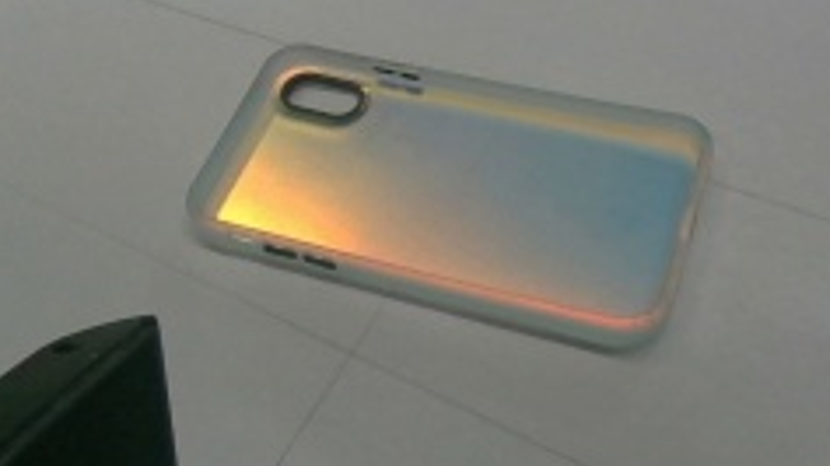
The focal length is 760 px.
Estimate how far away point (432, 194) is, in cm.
23.3
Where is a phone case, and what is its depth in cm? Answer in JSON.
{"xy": [485, 197], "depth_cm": 23.0}
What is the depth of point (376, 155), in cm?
24.3
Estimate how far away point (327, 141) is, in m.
0.25
